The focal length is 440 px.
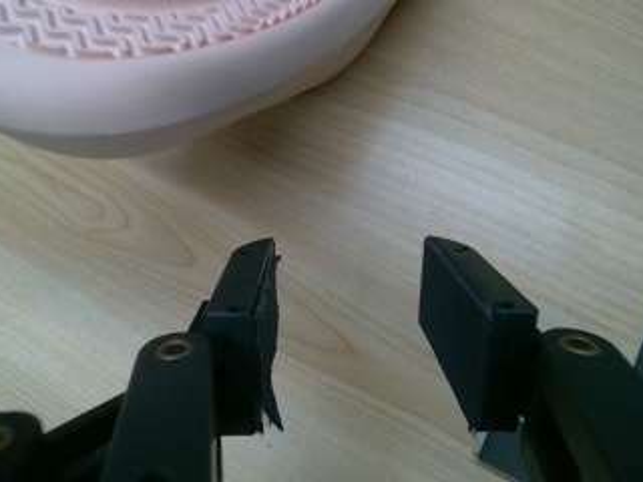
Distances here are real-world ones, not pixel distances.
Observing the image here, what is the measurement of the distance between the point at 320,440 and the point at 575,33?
231mm

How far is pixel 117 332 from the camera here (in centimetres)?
18.8

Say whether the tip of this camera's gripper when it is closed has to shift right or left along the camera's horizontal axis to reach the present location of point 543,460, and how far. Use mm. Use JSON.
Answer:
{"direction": "right", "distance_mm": 28}

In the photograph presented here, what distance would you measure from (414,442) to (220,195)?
0.443ft

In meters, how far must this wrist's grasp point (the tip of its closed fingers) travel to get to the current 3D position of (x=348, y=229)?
0.086

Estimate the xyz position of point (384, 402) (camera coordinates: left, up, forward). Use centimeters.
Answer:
(-2.6, -6.6, 17.7)

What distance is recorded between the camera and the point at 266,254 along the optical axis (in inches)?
4.06

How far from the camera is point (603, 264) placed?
0.625ft

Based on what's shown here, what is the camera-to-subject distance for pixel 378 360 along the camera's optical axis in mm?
182

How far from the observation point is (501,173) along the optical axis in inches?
7.98

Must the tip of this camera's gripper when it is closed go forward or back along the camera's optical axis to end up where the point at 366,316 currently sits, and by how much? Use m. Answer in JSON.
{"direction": "forward", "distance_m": 0.074}

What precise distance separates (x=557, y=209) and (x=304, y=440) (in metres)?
0.149

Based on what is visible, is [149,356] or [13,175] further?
[13,175]

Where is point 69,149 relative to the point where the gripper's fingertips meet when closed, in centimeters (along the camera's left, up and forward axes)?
(7.5, 3.1, 0.3)

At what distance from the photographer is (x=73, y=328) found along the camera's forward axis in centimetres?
18.9

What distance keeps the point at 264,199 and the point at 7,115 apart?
111 mm

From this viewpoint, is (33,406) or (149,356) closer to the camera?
(149,356)

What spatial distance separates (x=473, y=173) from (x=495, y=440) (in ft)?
0.373

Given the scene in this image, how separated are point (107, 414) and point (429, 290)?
7.2 cm

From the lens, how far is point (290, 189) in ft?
0.667

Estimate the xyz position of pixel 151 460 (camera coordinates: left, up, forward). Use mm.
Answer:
(20, -25, 50)

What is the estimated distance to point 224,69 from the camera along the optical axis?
113mm

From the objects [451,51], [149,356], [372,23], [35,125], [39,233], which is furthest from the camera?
[451,51]

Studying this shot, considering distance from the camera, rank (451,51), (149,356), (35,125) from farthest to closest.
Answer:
(451,51) → (35,125) → (149,356)

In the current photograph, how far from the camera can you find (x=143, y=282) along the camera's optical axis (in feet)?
0.634

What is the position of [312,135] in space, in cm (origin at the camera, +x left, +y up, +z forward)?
(0.4, 5.1, 21.0)

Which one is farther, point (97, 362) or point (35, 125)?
point (97, 362)
